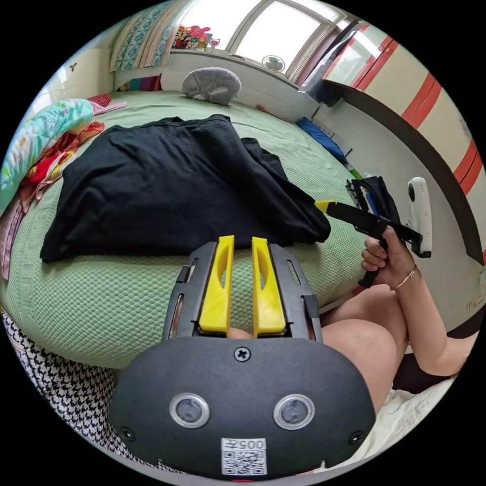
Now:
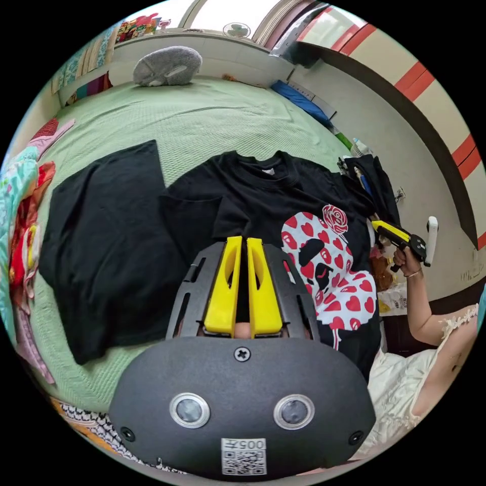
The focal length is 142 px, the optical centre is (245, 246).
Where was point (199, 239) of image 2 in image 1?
[211, 188]
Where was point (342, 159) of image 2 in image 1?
[350, 180]
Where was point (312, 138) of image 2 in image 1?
[325, 164]
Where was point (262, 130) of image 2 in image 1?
[281, 146]
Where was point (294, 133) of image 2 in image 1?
[308, 156]
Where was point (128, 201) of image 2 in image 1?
[163, 152]
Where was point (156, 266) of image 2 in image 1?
[168, 190]
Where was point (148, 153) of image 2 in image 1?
[187, 133]
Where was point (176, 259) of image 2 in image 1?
[187, 191]
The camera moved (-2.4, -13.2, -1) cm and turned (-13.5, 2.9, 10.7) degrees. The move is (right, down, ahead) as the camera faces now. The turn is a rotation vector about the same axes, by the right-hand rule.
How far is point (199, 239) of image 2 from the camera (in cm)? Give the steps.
In image 1: (211, 188)
Lens distortion: small
Without the rotation = (211, 188) rotated by (13.5, -2.9, -10.7) degrees = (183, 152)
Shift in y = 152 − 239 = -87 px
Pixels from centre = 152 − 246 = -94 px
Depth = (focal length × move down − pixels from centre × move ahead) / shift = (142 × (-13.2) − (-94) × (-1)) / (-87) = (-1874.4 − 94) / (-87) = -1968.4 / (-87) = 22.6 cm
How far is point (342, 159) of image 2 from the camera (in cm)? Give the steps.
In image 1: (350, 180)
Lens distortion: too large to triangulate
Depth ≈ 45.7 cm
